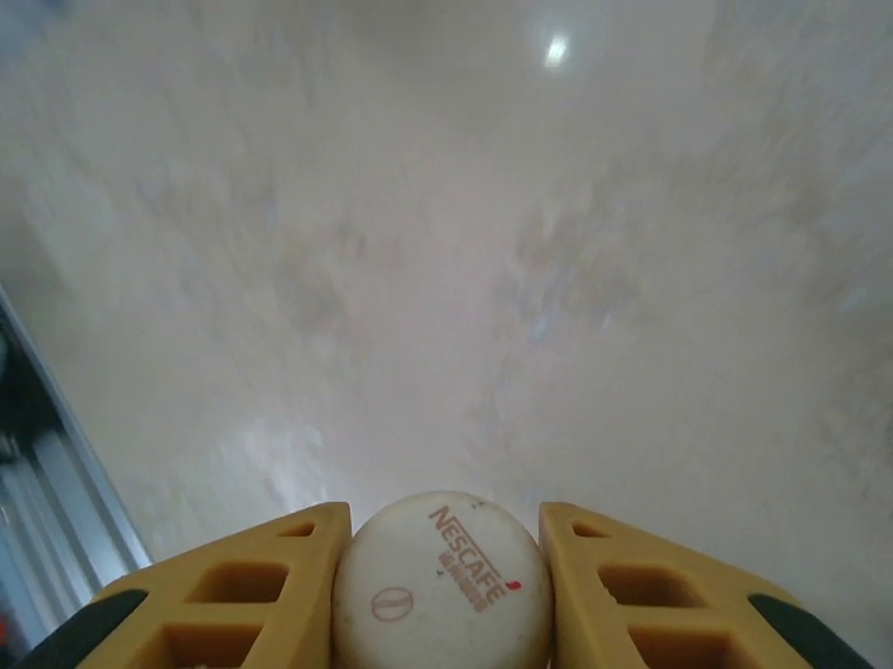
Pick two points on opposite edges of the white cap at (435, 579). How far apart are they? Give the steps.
Physical size ~ 3.1 cm
Edge pixels: (335, 579), (549, 579)
Size in the image = 549 - 335 = 214 px
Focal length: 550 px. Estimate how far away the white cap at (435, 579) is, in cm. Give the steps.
Depth = focal length * physical size / size in the image = 550 * 3.1 / 214 = 8.0 cm
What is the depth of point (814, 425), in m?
0.31
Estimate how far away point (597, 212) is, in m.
0.37
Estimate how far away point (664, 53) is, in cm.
38.3
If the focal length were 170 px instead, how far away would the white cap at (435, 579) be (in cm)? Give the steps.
Depth = focal length * physical size / size in the image = 170 * 3.1 / 214 = 2.5 cm
